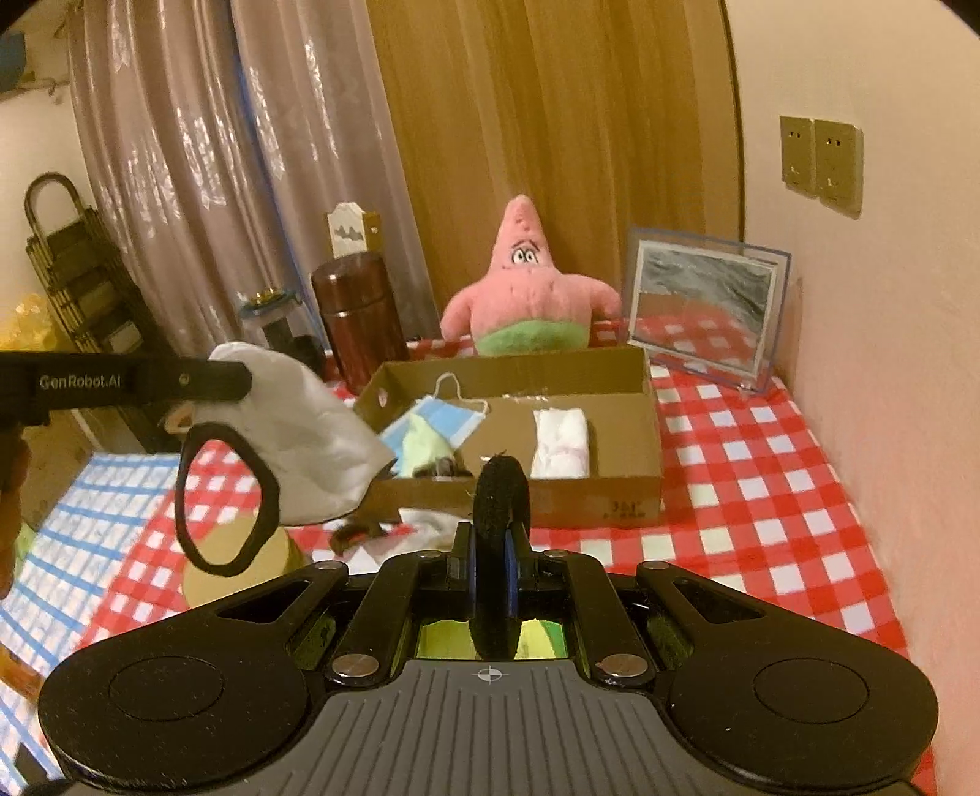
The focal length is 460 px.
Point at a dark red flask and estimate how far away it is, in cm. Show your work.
Location: (359, 319)
Edges: (325, 331), (397, 311)
Apparent span = sqrt((397 - 325)^2 + (331 - 311)^2) = 75 px
Physical span: about 10.7 cm
Depth = focal length * physical span / apparent span = 460 * 10.7 / 75 = 65.6 cm
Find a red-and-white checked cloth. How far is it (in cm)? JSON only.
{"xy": [766, 490], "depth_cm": 38.8}
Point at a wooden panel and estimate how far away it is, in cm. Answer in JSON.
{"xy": [552, 123], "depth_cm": 53.7}
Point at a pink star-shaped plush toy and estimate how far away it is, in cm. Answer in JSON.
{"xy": [527, 288], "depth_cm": 55.7}
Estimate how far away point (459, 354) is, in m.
0.711
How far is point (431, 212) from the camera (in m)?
0.643
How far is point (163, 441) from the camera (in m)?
1.775
